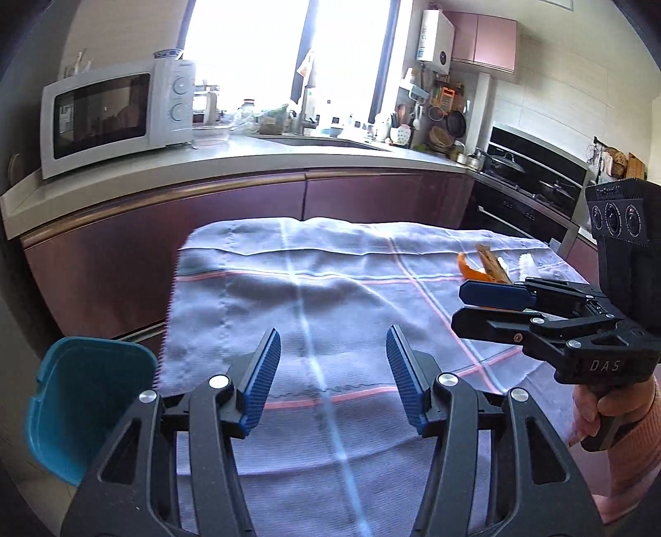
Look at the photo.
Is the cloth-covered table at column 331, row 288 in excess of 50 cm from the lens? Write skip for anything that's not in the picture.
no
Tell me the distance from the camera to pixel column 505, row 102. I need it in centimeters.
144.3 cm
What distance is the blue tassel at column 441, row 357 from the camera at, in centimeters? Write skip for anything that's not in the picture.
skip
